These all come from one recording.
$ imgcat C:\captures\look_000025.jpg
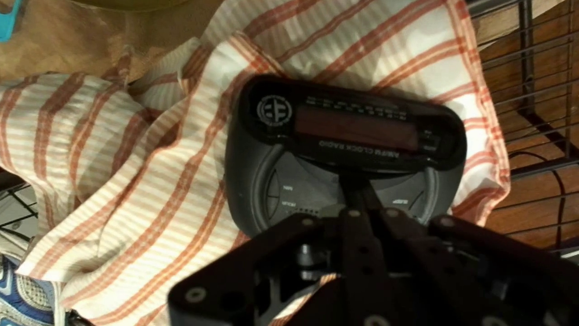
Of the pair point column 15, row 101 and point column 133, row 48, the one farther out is point column 133, row 48.
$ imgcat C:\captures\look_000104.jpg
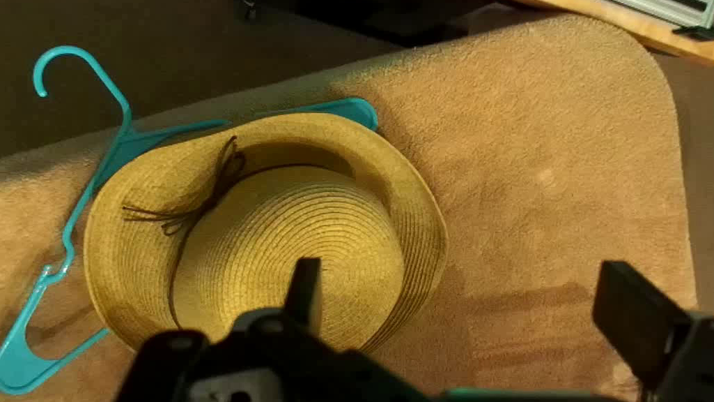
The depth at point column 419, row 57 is 51.5 centimetres.
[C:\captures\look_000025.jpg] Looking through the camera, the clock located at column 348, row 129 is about 18.2 centimetres away.
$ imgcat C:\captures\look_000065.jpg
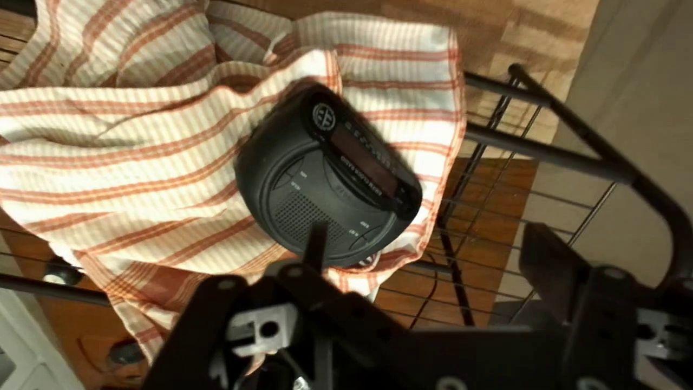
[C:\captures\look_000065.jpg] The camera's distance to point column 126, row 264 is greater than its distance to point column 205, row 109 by 6.4 centimetres.
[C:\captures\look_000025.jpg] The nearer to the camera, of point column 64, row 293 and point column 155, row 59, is point column 64, row 293.
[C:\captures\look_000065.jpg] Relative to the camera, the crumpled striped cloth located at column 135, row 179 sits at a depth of 26.3 centimetres.
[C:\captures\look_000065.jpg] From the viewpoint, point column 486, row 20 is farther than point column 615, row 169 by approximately 23.7 centimetres.
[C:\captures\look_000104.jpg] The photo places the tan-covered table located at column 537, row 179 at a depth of 55.9 centimetres.
